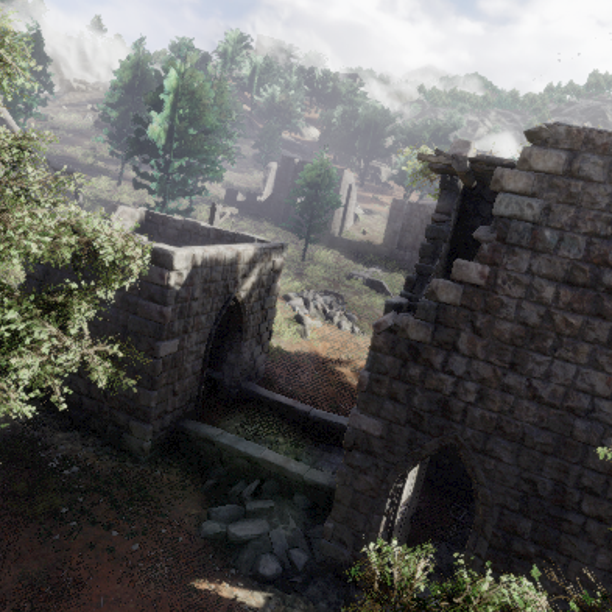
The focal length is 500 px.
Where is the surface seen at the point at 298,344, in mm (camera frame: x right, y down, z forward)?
(-323, 1667, 21662)

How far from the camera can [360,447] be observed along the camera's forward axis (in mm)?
9932

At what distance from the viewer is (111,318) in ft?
39.3

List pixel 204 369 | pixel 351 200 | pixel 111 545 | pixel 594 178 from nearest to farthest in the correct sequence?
pixel 594 178 < pixel 111 545 < pixel 204 369 < pixel 351 200

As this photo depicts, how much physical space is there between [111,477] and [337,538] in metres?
5.18

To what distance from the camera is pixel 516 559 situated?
905 cm

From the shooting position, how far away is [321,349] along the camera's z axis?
21.8 meters

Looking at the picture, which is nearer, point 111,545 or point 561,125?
point 561,125

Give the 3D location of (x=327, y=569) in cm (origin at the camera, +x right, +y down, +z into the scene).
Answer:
(47, 552, 1062)

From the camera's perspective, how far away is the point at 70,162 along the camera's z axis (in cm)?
4908

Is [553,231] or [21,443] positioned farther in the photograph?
[21,443]

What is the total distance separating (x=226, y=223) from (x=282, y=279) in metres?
12.7

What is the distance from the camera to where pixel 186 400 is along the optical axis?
13.3 meters

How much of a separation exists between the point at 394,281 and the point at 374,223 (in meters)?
22.5

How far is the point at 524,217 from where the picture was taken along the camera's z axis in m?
8.13

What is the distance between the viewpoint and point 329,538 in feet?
34.2

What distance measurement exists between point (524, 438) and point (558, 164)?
15.3 ft

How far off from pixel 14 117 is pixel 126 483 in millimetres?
30851

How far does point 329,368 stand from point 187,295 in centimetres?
968

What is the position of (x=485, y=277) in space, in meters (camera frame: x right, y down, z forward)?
(3.10, -0.49, 8.53)

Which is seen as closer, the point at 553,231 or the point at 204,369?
the point at 553,231

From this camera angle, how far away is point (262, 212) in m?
46.5

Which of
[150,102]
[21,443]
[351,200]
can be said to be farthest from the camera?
[351,200]
